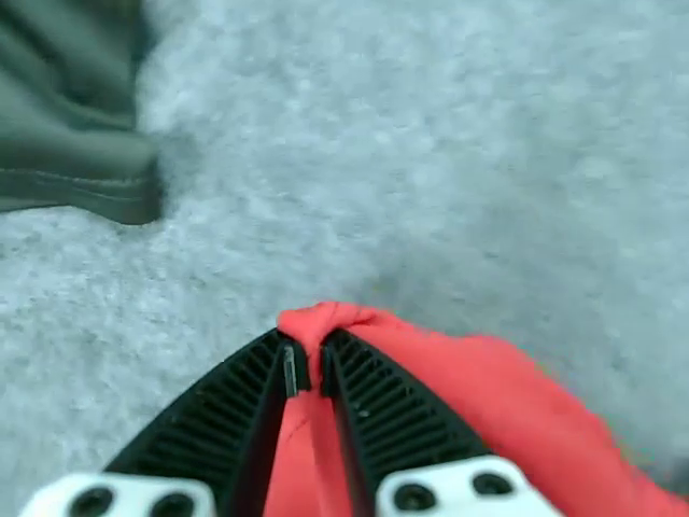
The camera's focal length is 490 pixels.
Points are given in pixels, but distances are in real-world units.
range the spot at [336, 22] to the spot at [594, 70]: 0.10 m
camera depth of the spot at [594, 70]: 0.19 m
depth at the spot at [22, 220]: 0.16 m
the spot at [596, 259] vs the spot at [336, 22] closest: the spot at [336, 22]
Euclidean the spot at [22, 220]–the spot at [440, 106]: 0.15 m
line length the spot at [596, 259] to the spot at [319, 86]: 0.13 m
